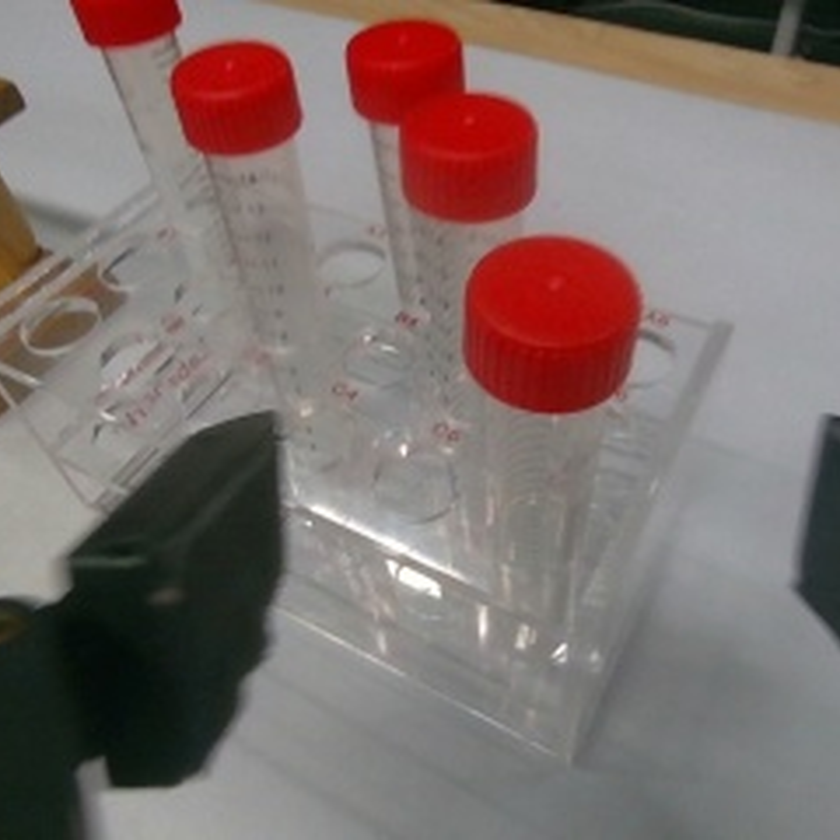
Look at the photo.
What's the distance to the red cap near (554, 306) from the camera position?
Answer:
Approximately 8.6 centimeters.
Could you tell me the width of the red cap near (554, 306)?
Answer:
That'd be about 1.9 centimeters.
